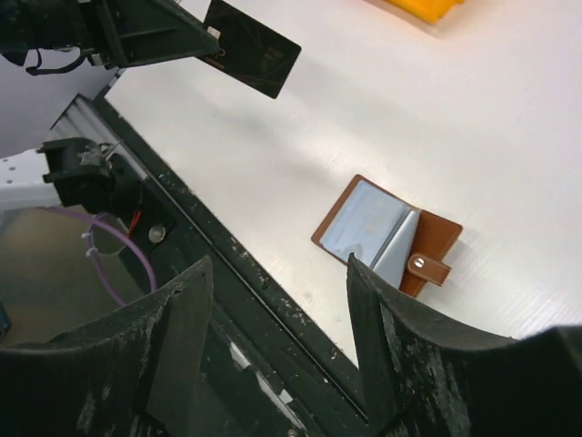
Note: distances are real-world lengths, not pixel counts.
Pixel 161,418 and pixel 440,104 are 0.45 m apart.
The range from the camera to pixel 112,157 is 0.62 m.
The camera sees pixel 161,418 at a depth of 0.09 m.
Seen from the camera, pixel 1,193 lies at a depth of 0.42 m.
